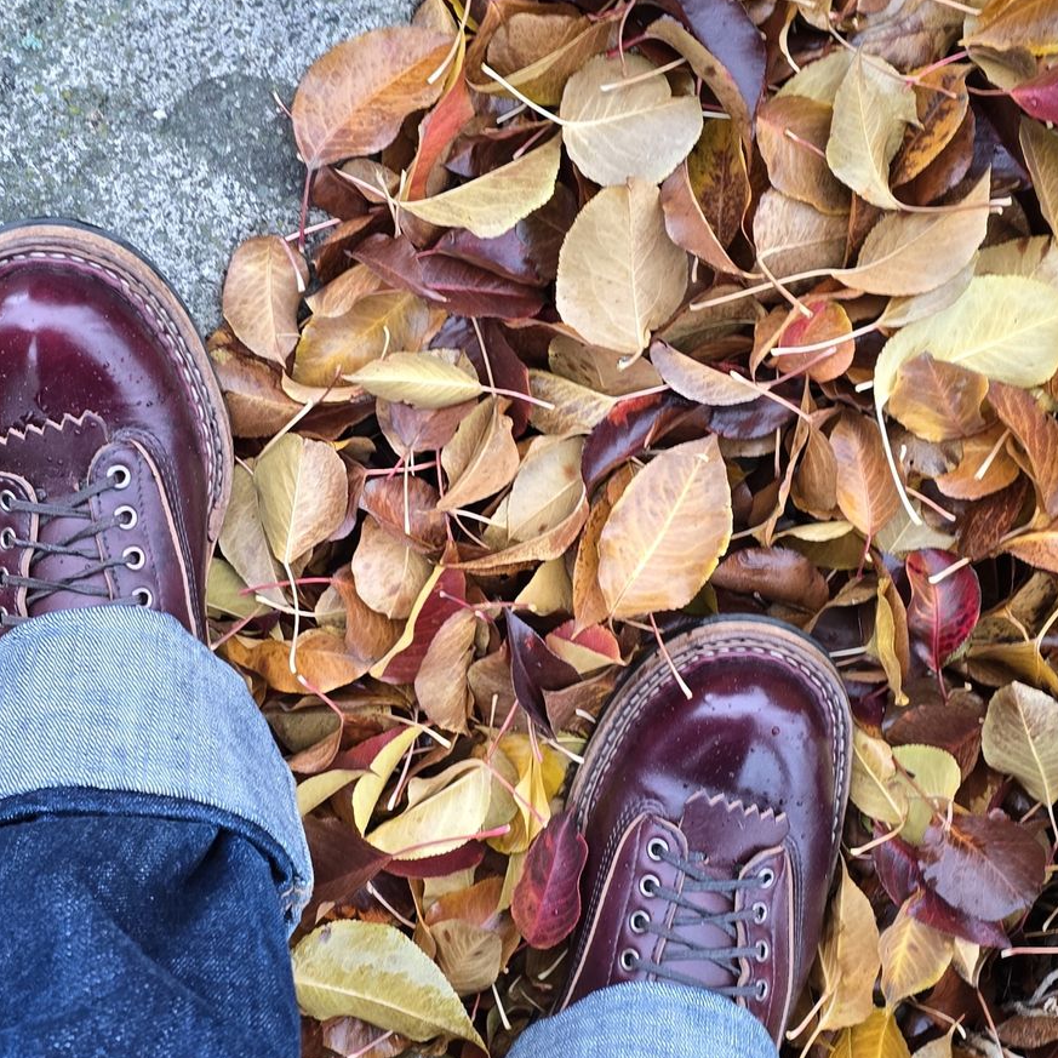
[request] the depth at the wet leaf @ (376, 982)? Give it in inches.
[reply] Somewhere near 23.9 in.
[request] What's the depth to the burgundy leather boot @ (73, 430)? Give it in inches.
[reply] That's 24.2 in.
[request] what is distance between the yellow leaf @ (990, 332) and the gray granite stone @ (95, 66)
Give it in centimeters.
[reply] Close to 35.8 cm.
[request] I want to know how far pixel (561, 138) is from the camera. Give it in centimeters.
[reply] Depth: 56.1 cm.
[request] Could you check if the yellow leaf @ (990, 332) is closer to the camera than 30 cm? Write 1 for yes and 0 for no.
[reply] 0
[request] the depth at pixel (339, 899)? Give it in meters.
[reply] I'd estimate 0.619 m.
